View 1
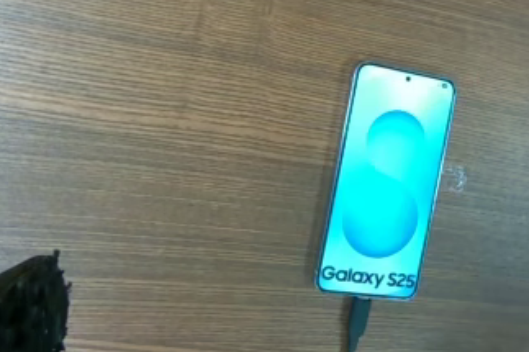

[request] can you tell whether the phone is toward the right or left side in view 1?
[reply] Right.
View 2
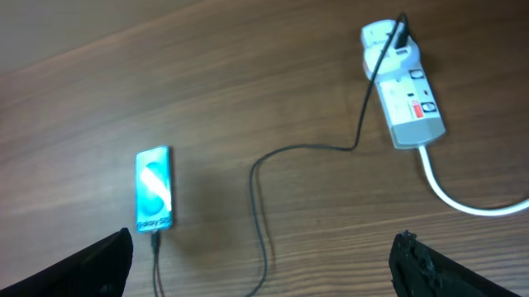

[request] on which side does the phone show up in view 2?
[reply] Left.
